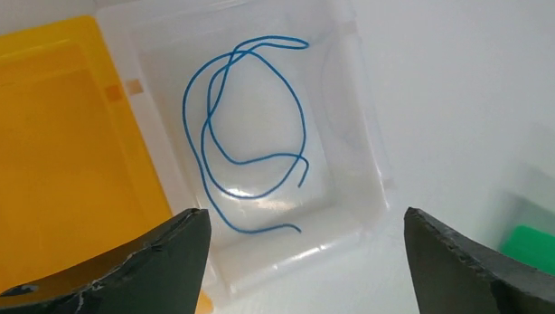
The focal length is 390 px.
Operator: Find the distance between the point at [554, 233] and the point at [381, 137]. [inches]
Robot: 8.6 inches
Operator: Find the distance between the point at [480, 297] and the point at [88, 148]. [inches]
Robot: 9.3 inches
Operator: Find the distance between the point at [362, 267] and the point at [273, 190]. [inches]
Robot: 4.0 inches
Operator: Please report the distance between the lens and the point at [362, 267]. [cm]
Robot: 31.3 centimetres
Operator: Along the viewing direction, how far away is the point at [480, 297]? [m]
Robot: 0.078 metres
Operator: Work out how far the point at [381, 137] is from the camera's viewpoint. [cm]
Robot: 30.3 centimetres
